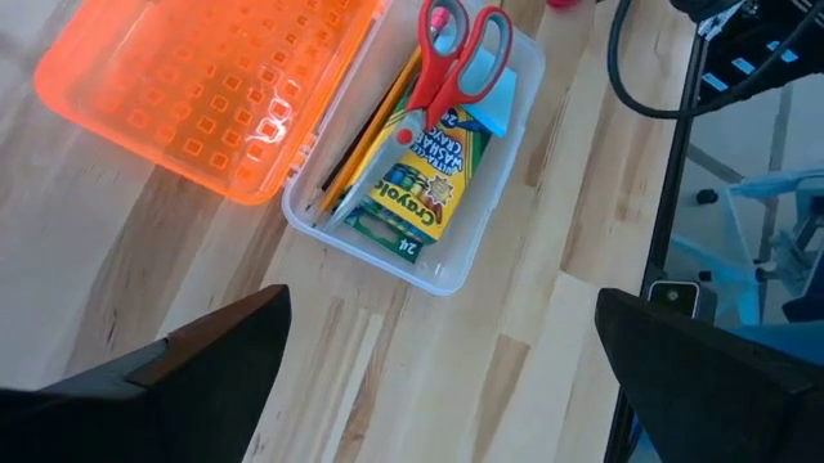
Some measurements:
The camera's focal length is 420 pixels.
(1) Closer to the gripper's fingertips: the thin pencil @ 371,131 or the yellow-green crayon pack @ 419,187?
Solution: the yellow-green crayon pack
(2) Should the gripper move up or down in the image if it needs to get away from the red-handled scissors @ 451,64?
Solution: down
